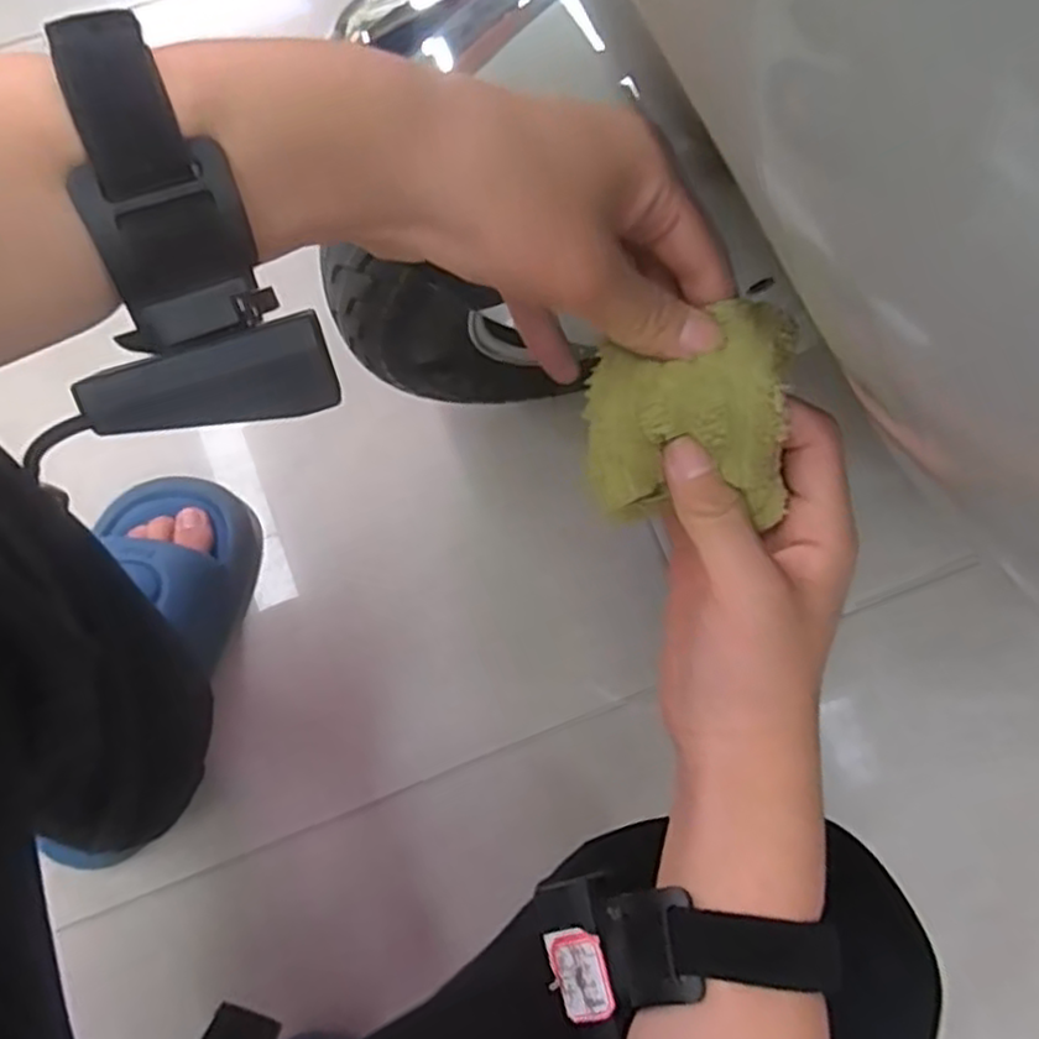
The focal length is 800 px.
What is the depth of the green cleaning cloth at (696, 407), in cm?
28.8
